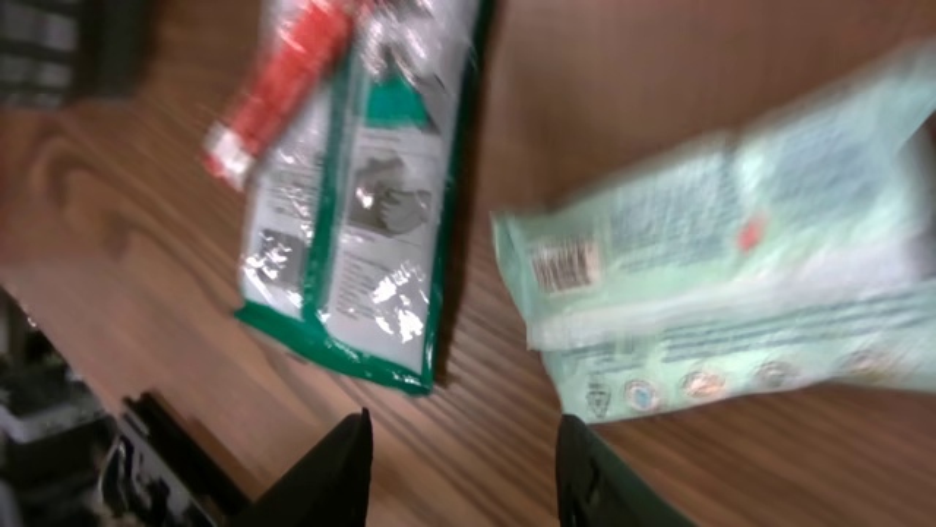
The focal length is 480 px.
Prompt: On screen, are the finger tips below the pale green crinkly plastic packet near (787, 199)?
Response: yes

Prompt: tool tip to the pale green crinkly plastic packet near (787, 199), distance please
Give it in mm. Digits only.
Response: 104

